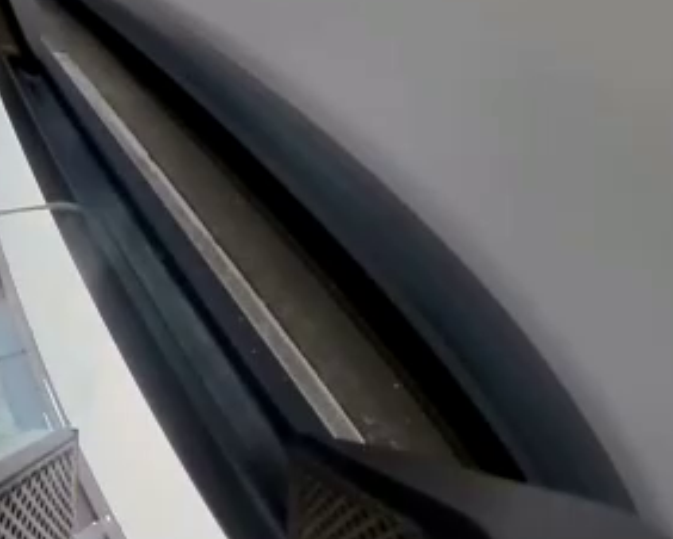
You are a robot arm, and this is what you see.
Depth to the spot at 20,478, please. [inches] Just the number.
1.8

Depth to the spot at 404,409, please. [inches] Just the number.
5.4

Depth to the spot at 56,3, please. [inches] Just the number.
9.3

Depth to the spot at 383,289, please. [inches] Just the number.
5.7

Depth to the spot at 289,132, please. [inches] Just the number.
6.3

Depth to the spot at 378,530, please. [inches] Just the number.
2.4

